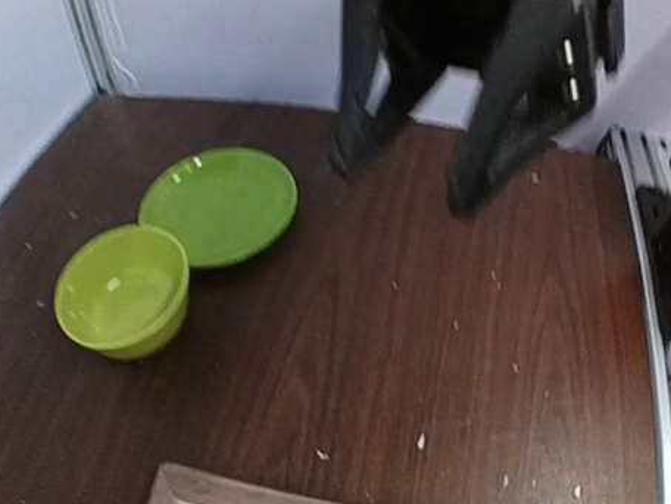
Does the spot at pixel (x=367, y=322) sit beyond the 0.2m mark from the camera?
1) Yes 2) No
1)
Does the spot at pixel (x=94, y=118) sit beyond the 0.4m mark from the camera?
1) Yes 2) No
1)
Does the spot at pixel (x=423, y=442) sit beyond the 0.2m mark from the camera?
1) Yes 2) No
1)
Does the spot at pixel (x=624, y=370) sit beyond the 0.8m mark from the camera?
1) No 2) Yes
1)
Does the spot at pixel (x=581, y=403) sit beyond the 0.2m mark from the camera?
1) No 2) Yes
2)
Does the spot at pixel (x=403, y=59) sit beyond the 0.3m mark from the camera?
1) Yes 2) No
2)
